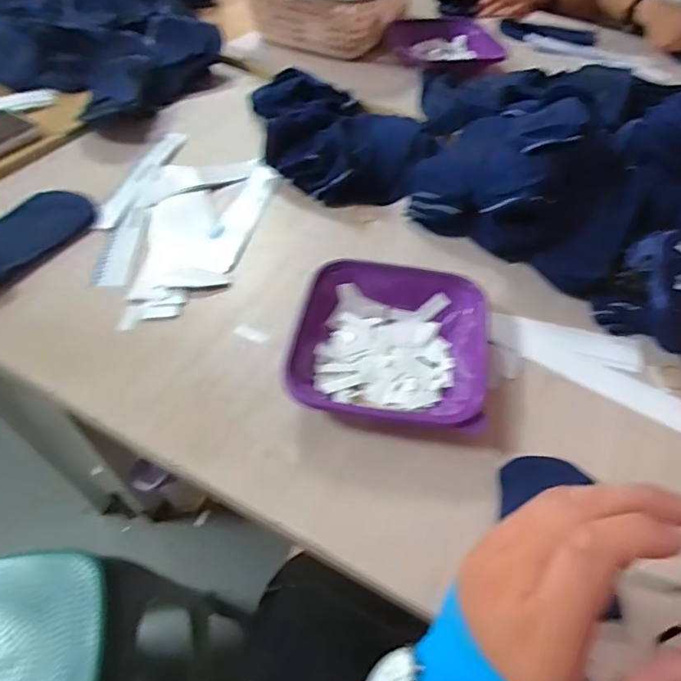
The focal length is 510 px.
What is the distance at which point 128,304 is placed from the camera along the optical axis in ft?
1.882

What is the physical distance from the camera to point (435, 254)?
627mm

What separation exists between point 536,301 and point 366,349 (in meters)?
0.210

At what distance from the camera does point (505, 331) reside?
0.533 metres

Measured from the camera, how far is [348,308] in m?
0.545

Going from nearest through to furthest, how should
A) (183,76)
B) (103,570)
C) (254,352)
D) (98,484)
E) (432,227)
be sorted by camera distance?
(254,352) → (432,227) → (103,570) → (183,76) → (98,484)

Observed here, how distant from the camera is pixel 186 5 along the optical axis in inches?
41.48

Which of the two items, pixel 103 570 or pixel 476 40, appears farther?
pixel 476 40

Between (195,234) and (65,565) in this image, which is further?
(65,565)

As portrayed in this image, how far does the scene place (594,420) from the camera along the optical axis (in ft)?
1.538

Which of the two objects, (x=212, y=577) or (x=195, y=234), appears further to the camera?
(x=212, y=577)

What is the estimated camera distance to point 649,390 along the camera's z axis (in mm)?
490

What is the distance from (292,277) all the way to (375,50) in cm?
60.4

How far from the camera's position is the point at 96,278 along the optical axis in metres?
0.595

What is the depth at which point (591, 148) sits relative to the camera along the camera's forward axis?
57.6cm

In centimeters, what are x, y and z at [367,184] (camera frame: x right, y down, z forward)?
(3.7, -19.7, 65.2)

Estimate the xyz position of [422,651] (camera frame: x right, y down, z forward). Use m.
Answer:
(0.045, 0.167, 0.268)

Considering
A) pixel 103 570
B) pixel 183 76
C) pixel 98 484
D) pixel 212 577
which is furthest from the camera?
pixel 98 484

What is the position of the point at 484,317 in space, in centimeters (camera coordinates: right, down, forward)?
(14.5, -2.3, 49.6)

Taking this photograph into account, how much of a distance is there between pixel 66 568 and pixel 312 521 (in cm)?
48.7

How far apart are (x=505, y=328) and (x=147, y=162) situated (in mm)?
524

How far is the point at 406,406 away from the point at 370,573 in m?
0.148

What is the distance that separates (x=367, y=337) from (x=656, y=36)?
0.986 metres
